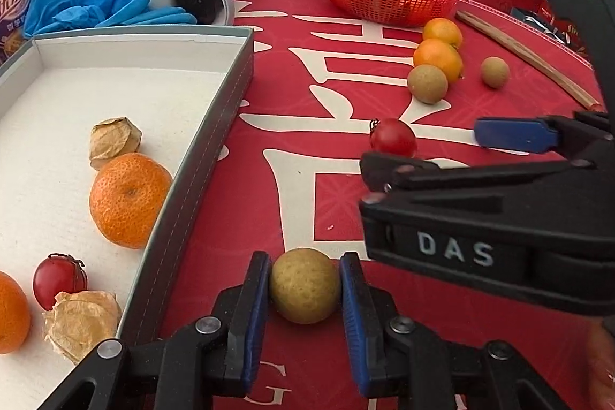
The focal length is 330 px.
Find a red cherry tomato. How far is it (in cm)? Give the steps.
Location: (393, 135)
Edge pixels: (370, 132), (416, 140)
Apparent span = sqrt((416 - 370)^2 + (140 - 132)^2) = 47 px
Physical span: about 2.3 cm
Depth = focal length * physical span / apparent span = 330 * 2.3 / 47 = 16.1 cm
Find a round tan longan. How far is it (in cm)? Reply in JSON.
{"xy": [304, 278], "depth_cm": 10.3}
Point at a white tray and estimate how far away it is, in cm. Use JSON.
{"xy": [158, 70], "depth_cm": 20.9}
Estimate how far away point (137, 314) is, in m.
0.086
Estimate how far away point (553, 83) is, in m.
0.253
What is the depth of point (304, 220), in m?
0.143
